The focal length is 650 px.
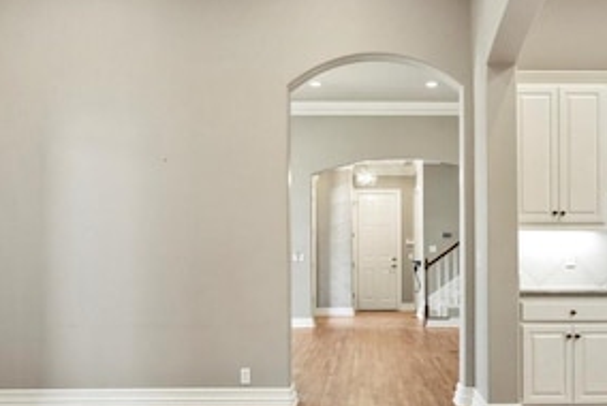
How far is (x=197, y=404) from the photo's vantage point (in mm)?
5169

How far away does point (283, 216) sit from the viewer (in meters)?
5.25

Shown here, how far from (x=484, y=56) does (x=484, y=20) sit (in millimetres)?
258

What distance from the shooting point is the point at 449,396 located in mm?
5378

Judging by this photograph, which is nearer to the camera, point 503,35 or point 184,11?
point 503,35

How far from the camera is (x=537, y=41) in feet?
16.4

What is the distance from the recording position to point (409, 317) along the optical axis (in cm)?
1183

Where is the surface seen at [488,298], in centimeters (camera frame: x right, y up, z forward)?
(135, -69, 455)

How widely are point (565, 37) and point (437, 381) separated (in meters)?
3.28

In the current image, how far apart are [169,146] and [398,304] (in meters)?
8.54

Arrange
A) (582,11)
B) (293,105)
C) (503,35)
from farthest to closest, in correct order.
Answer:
1. (293,105)
2. (582,11)
3. (503,35)

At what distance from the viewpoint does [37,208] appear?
5423mm

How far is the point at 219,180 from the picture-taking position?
17.4ft

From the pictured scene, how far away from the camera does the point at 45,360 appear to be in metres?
5.33

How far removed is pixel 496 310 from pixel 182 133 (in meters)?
2.82

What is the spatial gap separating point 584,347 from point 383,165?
8.92m

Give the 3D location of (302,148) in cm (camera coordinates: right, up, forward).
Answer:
(3, 84, 1029)

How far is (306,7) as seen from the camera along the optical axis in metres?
5.30

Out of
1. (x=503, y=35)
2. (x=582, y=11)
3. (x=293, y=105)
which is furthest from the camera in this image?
(x=293, y=105)

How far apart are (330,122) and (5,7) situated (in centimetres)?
552

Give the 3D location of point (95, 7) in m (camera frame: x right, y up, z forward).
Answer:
(-1.63, 1.55, 5.48)

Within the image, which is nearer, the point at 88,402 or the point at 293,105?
the point at 88,402
